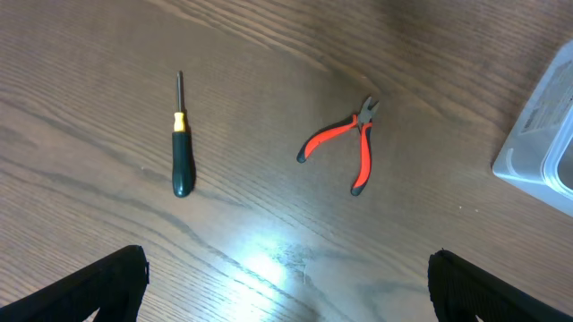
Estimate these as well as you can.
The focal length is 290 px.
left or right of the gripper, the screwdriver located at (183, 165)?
left
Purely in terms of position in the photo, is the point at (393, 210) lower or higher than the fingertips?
higher
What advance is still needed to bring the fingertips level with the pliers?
0.244 metres
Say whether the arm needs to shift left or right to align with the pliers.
right
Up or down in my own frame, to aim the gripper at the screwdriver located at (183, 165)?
down
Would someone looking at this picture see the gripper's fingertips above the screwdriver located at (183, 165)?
no
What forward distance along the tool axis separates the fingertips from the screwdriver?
0.229 metres
